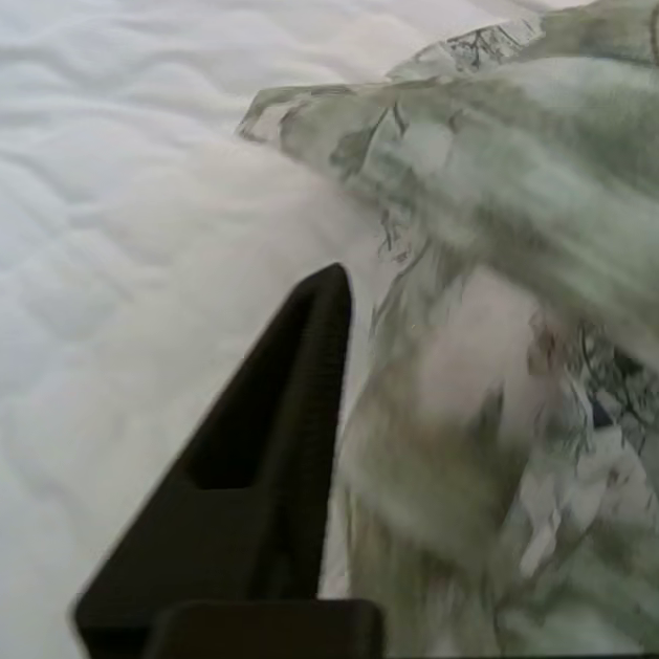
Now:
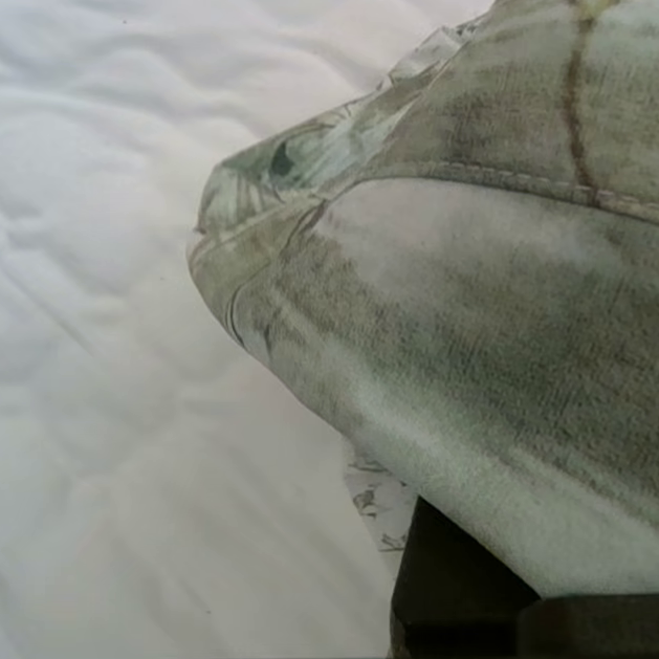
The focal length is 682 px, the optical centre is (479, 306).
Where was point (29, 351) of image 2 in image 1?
[90, 312]
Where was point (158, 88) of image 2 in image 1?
[195, 96]
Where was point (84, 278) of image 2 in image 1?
[136, 251]
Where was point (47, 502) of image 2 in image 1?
[108, 435]
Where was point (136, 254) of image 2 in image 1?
[180, 231]
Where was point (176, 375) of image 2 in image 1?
[216, 330]
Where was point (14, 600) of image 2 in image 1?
[82, 516]
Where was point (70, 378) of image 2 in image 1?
[126, 334]
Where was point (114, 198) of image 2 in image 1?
[160, 185]
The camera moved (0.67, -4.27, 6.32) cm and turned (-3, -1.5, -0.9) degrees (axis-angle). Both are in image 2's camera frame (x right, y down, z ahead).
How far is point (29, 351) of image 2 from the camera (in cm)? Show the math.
Match in image 1: (90, 312)
Lens distortion: small
Without the rotation = (90, 312) rotated by (3, 1.5, 0.9) degrees = (113, 271)
Shift in x = 113 − 29 = 84 px
Pixels from centre = 113 − 479 = -366 px
Depth = (focal length × move right − pixels from centre × move ahead) ÷ shift = (682 × 0.67 − (-366) × 6.32) ÷ 84 = (456.94 − (-2313.12)) ÷ 84 = 2770.06 ÷ 84 = 33.0 cm
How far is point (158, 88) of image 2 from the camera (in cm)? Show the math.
Match in image 1: (195, 96)
Lens distortion: small
Without the rotation = (195, 96) rotated by (3, 1.5, 0.9) degrees = (215, 54)
Shift in x = 215 − 158 = 57 px
Pixels from centre = 215 − 479 = -264 px
Depth = (focal length × move right − pixels from centre × move ahead) ÷ shift = (682 × 0.67 − (-264) × 6.32) ÷ 57 = (456.94 − (-1668.48)) ÷ 57 = 2125.42 ÷ 57 = 37.3 cm
